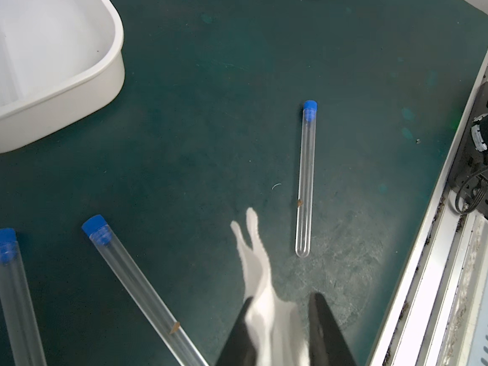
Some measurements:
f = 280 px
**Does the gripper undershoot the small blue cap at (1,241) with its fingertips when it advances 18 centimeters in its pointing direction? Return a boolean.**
false

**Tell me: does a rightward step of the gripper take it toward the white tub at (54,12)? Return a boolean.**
false

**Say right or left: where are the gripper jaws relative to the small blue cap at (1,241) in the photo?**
right

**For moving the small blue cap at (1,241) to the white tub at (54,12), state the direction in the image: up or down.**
up

